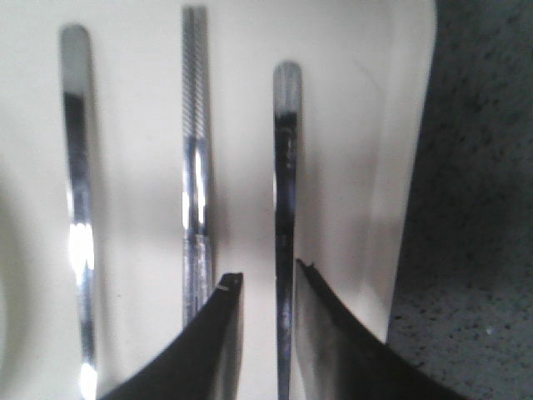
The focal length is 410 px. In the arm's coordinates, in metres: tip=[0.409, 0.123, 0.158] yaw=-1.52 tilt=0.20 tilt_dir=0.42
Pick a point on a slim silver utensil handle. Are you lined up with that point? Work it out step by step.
Slim silver utensil handle: pixel (78, 106)
Where the gripper would land: (280, 255)
Offset right in the picture ≈ -0.070 m
Offset up in the picture ≈ 0.057 m
Picture right, in the arm's axes = (cos(yaw), sin(yaw)) = (cos(-1.52), sin(-1.52)) = (0.051, -0.999)
Picture up, in the arm's axes = (-sin(yaw), cos(yaw)) = (0.999, 0.051)
Move = offset right · picture right + offset up · picture up = -0.070 · (0.051, -0.999) + 0.057 · (0.999, 0.051) = (0.053, 0.073) m
New position = tip + move = (0.409, 0.123) + (0.053, 0.073) = (0.462, 0.196) m
Distance to move = √(0.053² + 0.073²) = 0.090 m
Lined up (within 0.02 m)? 0.090 ≥ 0.02, so no
